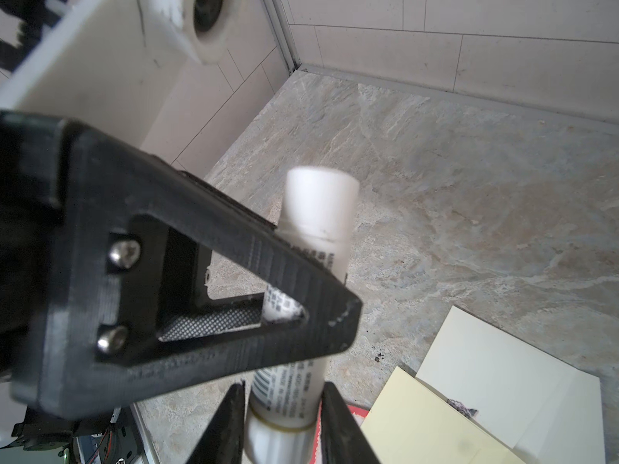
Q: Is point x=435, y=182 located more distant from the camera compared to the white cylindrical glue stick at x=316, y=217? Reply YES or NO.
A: YES
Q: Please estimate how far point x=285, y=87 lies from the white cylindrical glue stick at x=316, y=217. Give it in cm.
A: about 66.7cm
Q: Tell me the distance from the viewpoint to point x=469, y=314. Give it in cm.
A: about 32.3cm
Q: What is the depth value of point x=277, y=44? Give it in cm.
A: about 67.4cm
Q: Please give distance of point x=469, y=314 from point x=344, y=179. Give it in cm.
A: about 31.6cm
